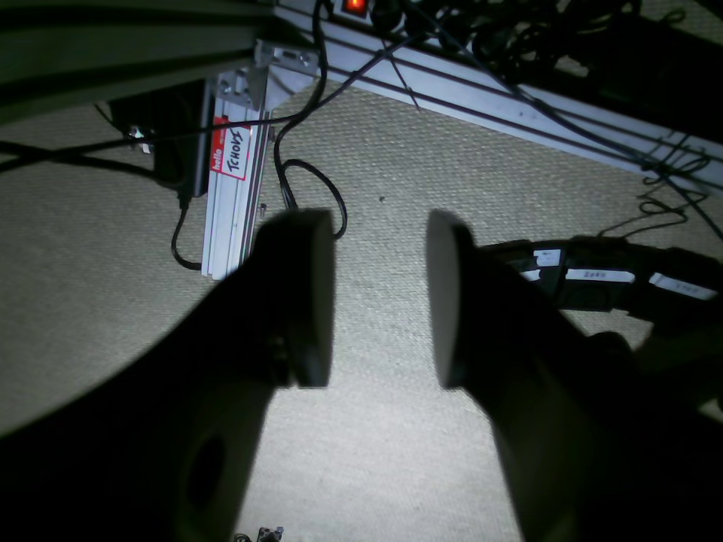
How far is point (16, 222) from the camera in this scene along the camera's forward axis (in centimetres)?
75.3

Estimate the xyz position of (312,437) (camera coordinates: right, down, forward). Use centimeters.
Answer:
(-11.0, 38.3, 95.3)

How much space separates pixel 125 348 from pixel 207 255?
390 millimetres

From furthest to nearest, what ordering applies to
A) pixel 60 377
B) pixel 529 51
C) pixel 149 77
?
pixel 60 377 > pixel 529 51 > pixel 149 77

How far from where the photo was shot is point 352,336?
785 millimetres

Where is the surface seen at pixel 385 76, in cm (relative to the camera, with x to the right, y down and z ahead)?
(2.9, -23.7, 50.1)

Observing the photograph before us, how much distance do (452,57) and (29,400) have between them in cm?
118.1

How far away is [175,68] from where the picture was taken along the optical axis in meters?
0.318

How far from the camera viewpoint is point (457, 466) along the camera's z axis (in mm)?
961

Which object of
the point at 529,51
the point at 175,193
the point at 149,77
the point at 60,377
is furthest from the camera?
the point at 60,377

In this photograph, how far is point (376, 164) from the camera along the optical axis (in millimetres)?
612

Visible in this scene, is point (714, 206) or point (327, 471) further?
point (327, 471)

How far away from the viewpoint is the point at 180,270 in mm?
766

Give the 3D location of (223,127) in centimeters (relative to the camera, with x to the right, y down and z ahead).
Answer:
(-17.8, -18.6, 54.2)

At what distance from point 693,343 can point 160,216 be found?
3.004 feet

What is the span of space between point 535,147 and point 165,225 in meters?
0.608

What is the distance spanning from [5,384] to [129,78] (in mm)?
1055

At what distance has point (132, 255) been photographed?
0.759 meters

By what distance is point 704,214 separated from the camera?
56.0 centimetres

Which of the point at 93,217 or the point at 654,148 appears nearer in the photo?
the point at 654,148

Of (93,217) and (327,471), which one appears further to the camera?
(327,471)

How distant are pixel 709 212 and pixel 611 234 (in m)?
0.124

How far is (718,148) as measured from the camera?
486 millimetres
